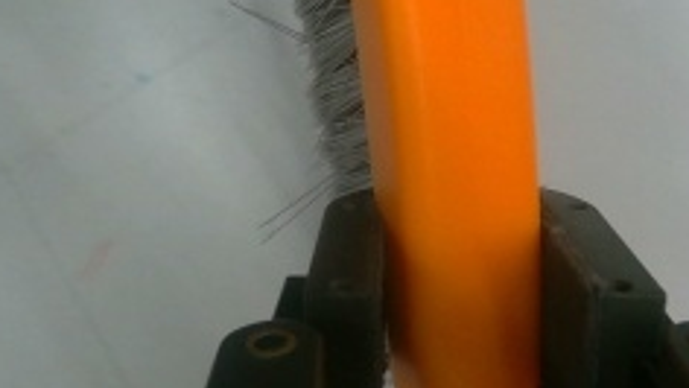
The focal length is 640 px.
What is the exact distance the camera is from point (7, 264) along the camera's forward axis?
0.635ft

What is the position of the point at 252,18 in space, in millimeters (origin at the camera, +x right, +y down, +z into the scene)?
(-28, -55, 204)

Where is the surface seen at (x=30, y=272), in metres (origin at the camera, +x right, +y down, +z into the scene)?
(-0.091, 0.023, 0.192)

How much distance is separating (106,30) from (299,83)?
0.064m

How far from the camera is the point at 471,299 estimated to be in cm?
8.6

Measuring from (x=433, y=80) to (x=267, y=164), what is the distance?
0.377 feet

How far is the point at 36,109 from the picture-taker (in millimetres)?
204

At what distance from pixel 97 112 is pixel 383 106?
0.458 ft

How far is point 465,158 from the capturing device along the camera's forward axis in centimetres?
8.4

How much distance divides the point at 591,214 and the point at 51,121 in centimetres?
16.9

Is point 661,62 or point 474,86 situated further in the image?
point 661,62

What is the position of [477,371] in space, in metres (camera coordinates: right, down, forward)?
(0.019, 0.025, 0.087)

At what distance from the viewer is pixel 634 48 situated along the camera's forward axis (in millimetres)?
188

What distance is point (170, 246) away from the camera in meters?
0.190

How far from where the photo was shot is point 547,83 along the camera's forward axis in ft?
0.620

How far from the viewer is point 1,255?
0.194 metres

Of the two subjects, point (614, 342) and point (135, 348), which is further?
point (135, 348)

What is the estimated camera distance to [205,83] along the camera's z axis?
200mm

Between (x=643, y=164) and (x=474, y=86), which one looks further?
(x=643, y=164)

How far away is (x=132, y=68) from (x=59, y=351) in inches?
3.42

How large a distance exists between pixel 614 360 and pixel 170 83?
16.4 centimetres
